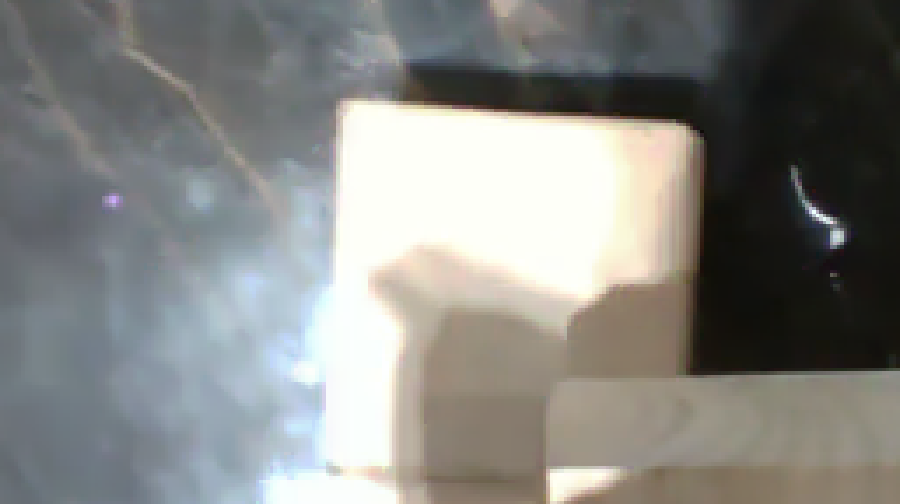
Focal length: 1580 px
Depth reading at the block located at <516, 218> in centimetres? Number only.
26.2

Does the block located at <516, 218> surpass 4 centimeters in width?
Yes.

